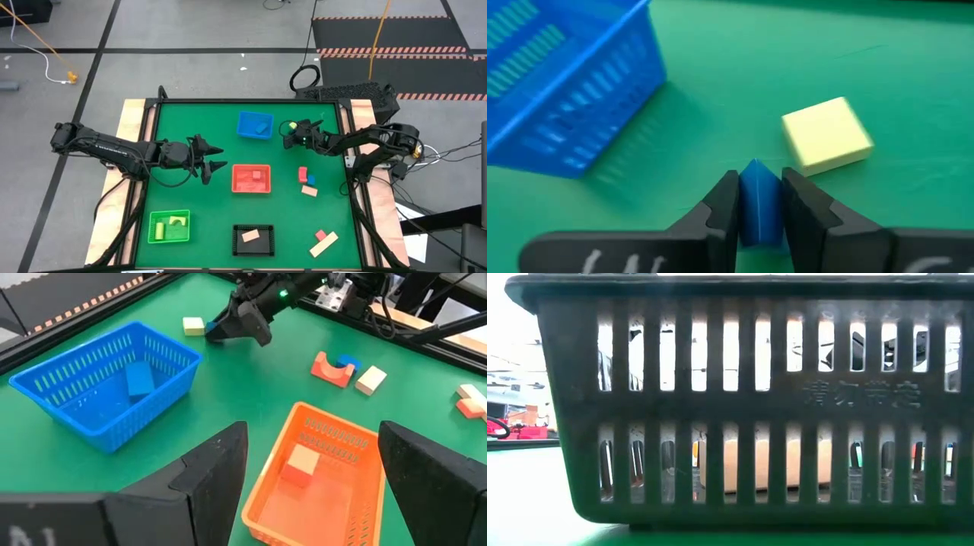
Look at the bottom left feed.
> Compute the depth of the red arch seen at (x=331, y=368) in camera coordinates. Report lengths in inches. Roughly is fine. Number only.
18
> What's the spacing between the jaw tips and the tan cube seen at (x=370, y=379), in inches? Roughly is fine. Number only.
15
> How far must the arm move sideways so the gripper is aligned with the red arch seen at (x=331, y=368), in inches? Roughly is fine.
right by 2
